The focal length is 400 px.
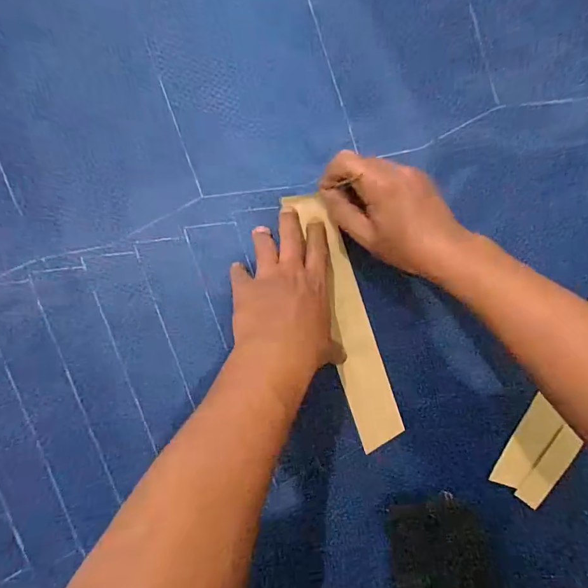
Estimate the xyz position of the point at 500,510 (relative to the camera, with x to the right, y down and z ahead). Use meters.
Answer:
(0.219, 0.228, 0.393)

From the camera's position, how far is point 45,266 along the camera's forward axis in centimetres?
41.1

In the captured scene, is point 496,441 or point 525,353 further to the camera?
point 496,441

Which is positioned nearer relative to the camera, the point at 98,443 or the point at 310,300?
the point at 310,300

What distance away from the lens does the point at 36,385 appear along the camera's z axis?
41.4cm

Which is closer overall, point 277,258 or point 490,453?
point 277,258

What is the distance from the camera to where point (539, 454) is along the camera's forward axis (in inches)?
15.58

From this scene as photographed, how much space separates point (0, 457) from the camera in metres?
0.41

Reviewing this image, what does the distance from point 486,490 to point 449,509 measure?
0.04 meters

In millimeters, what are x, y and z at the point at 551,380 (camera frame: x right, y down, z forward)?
(191, 63, 274)

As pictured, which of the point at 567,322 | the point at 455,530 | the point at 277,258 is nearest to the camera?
the point at 567,322

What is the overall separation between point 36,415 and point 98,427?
5.7 centimetres

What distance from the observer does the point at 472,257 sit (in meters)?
0.30

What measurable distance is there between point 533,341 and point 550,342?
0.038ft

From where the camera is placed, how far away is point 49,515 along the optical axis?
40.6 cm

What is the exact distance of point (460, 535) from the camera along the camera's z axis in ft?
1.27

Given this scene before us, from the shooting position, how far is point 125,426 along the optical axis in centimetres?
40.8

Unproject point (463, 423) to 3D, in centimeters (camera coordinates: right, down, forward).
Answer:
(18.8, 14.2, 41.8)

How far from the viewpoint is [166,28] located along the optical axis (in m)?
0.46

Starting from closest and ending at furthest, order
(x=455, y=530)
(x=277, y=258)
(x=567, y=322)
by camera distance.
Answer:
(x=567, y=322) → (x=277, y=258) → (x=455, y=530)

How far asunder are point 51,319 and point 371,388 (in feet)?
1.03

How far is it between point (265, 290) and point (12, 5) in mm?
352

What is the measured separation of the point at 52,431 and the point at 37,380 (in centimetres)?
5.1
